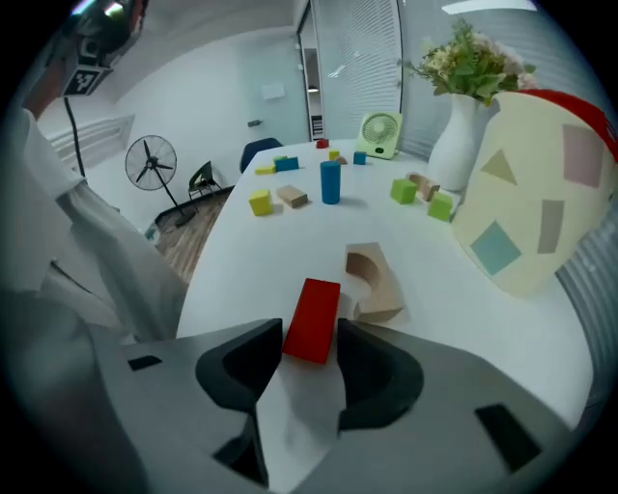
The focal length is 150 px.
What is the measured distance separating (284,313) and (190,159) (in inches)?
117.23

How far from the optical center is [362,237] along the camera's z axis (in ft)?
0.551

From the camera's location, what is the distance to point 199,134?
1582 mm

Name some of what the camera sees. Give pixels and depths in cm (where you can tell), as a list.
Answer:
- small green fan [377, 135]: 37.4 cm
- red block [313, 318]: 9.8 cm
- blue cylinder [330, 181]: 19.8 cm
- wooden arch block [375, 281]

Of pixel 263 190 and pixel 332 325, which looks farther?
pixel 263 190

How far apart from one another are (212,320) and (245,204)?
21.4 centimetres

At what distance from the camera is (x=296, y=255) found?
16.0 centimetres

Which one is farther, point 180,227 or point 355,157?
point 180,227

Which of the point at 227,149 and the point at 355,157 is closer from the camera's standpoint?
the point at 355,157

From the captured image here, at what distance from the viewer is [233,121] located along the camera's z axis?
1.587 metres

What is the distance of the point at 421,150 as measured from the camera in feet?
1.322

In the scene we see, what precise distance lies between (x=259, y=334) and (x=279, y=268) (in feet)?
0.257

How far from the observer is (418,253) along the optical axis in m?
0.143

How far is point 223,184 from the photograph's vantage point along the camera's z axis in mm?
2232

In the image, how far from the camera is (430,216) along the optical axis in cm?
18.4

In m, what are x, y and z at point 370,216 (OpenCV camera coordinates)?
(0.085, -0.043, 0.194)

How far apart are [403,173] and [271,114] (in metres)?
2.317

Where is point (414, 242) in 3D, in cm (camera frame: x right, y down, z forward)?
(12.6, -0.5, 15.3)
